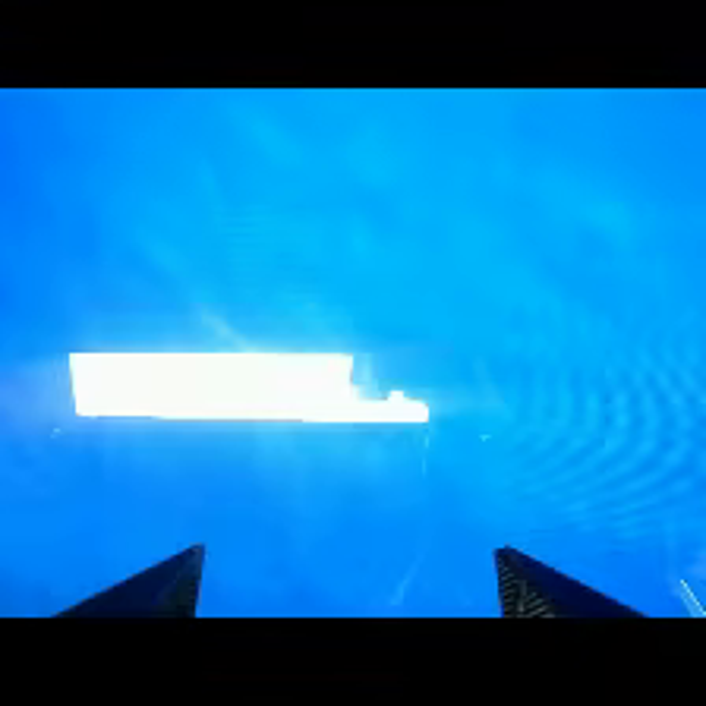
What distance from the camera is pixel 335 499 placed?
34.8 centimetres

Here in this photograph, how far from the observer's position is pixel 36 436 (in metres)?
0.367

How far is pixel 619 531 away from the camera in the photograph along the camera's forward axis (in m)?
0.328

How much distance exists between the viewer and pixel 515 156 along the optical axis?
0.293 meters

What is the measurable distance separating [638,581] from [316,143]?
0.768ft

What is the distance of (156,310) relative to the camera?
338mm

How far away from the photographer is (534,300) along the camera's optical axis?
0.307 meters

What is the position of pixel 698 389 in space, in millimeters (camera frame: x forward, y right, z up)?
(305, 149, -9)

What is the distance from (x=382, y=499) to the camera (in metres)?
0.344

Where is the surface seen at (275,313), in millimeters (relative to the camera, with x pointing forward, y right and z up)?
(328, -23, 23)

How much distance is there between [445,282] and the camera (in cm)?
31.1

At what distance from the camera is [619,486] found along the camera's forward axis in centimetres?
32.2

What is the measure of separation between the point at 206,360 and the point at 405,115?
135 mm

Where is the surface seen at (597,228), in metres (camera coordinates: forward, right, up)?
(0.295, 0.104, 0.054)

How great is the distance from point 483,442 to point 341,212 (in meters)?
0.115

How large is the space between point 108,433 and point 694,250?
266 mm

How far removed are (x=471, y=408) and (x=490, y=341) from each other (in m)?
0.030

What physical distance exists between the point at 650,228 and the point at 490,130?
7.3cm
